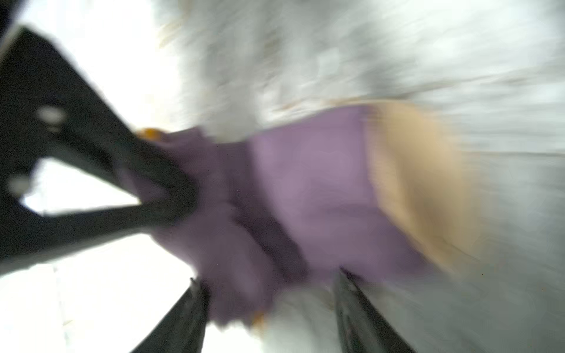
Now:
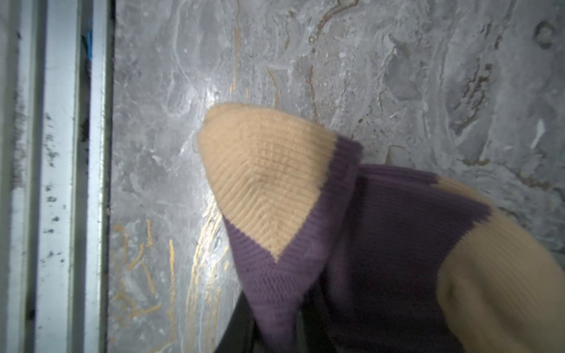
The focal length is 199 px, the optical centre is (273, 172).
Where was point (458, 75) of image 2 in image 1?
[254, 56]
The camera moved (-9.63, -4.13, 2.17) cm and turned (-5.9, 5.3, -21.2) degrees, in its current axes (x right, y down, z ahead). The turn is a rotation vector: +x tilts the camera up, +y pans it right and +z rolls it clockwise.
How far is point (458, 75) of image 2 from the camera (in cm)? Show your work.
Match in image 1: (254, 56)
Lens distortion: small, but non-square pixels can throw off triangulation
Depth by eye ≈ 10.9 cm
